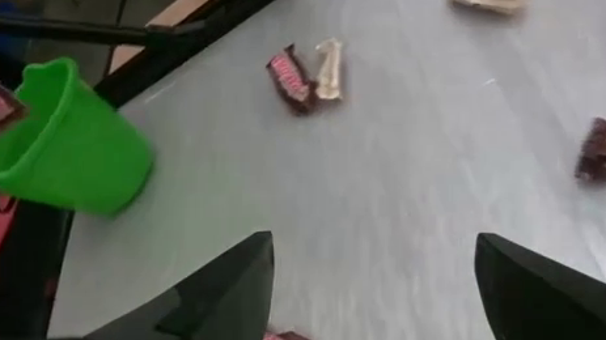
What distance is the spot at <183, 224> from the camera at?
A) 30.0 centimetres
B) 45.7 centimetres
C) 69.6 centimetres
B
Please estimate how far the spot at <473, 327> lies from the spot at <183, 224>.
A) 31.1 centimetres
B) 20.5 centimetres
A
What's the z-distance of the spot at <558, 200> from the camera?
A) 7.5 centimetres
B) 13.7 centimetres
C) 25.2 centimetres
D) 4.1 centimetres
C
